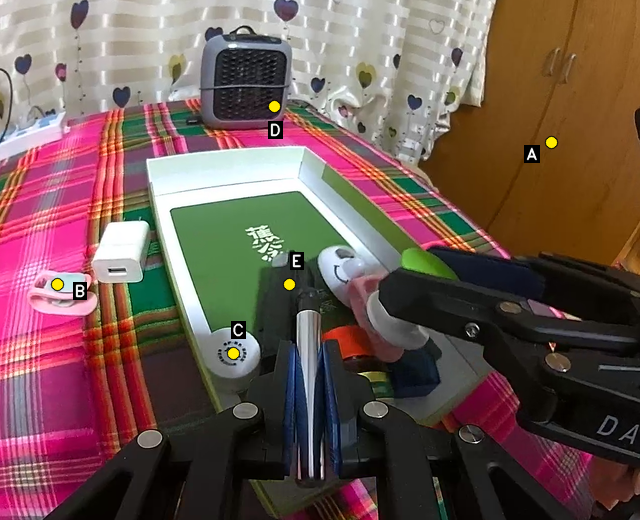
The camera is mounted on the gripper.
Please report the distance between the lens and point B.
0.13 metres.
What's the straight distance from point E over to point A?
0.91 metres.
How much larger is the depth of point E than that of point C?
0.03 metres.
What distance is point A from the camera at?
0.65 metres.
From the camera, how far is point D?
0.38 metres.
